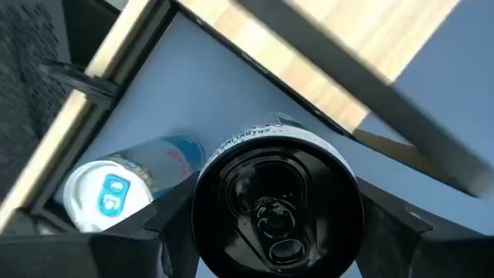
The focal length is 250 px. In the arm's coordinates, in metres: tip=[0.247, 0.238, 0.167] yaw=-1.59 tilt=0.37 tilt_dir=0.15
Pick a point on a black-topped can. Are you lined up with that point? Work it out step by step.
Black-topped can: at (278, 208)
Where the gripper would land: (272, 185)
Offset right in the image: about 0.002 m
Offset up in the image: about -0.003 m
Image right, in the arm's axes = (cos(yaw), sin(yaw)) = (cos(-1.59), sin(-1.59)) = (-0.019, -1.000)
Image up, in the arm's axes = (-sin(yaw), cos(yaw)) = (1.000, -0.019)
Move = offset right * image right + offset up * image up = 0.002 * (-0.019, -1.000) + (-0.003) * (1.000, -0.019) = (-0.003, -0.002) m
New position = tip + move = (0.247, 0.238) + (-0.003, -0.002) = (0.244, 0.236) m
Distance to move = sqrt((-0.003)^2 + (-0.002)^2) = 0.004 m
Lined up (within 0.02 m)? 0.004 < 0.02, so yes
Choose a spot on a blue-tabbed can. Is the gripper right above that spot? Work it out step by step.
Blue-tabbed can: at (108, 192)
Where the gripper would land: (272, 185)
Offset right in the image: about -0.090 m
Offset up in the image: about -0.009 m
Image right, in the arm's axes = (cos(yaw), sin(yaw)) = (cos(-1.59), sin(-1.59)) = (-0.019, -1.000)
Image up, in the arm's axes = (-sin(yaw), cos(yaw)) = (1.000, -0.019)
Move = offset right * image right + offset up * image up = -0.090 * (-0.019, -1.000) + (-0.009) * (1.000, -0.019) = (-0.007, 0.090) m
New position = tip + move = (0.247, 0.238) + (-0.007, 0.090) = (0.240, 0.328) m
Distance to move = sqrt((-0.007)^2 + 0.090^2) = 0.090 m
Lined up (within 0.02 m)? 0.090 >= 0.02, so no
